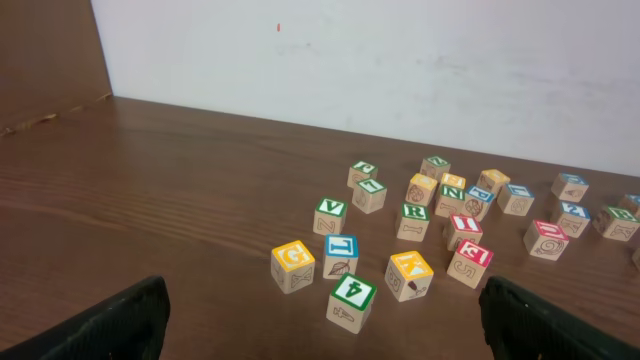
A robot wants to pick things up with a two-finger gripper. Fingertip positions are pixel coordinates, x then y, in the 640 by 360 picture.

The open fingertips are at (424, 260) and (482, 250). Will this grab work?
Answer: No

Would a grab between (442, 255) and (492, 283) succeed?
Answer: Yes

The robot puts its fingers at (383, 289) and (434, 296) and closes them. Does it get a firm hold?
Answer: Yes

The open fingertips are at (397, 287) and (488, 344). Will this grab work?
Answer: No

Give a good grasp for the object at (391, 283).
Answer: [[374, 255], [450, 304]]

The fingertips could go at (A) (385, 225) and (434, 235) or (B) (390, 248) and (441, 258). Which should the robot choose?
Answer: A

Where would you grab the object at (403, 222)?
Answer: [[386, 224], [432, 231]]

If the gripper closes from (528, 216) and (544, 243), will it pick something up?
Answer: No

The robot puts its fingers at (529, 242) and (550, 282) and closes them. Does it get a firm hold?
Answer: No

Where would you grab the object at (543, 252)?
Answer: [[510, 234], [573, 261]]

